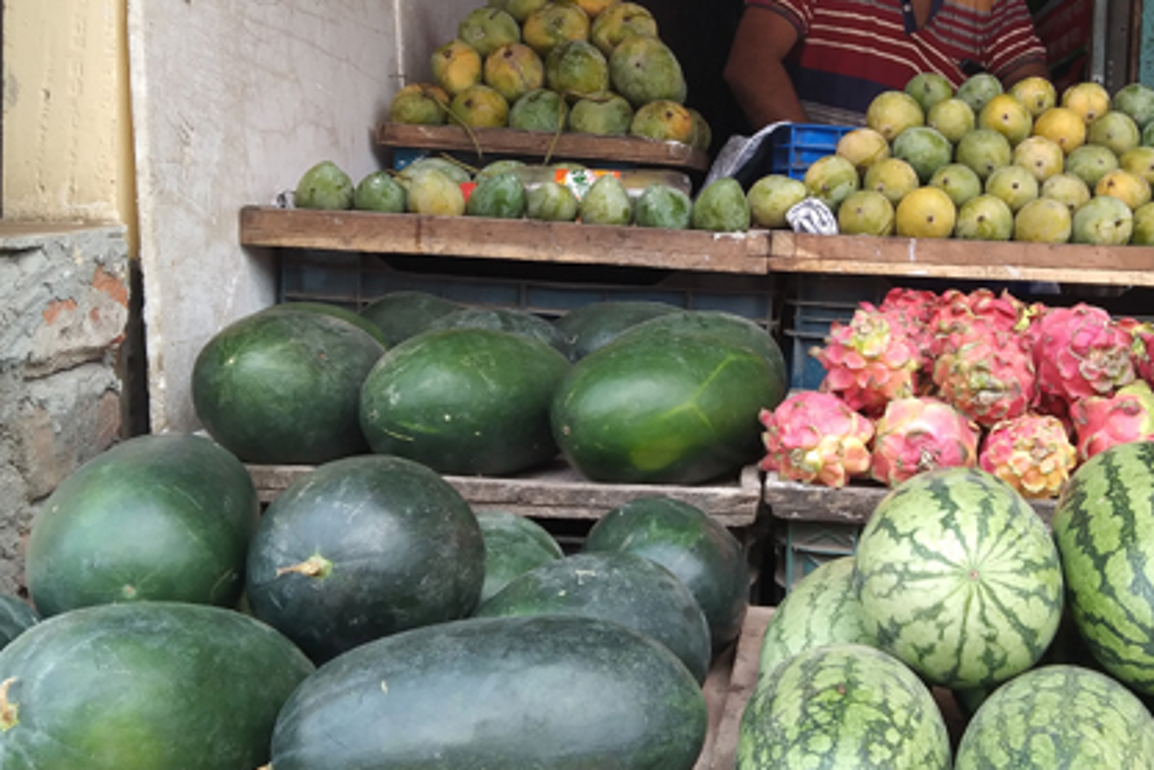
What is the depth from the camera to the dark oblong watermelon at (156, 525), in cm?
183.2
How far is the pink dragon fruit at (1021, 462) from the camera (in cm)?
233.2
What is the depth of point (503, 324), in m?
2.932
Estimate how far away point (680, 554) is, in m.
2.186
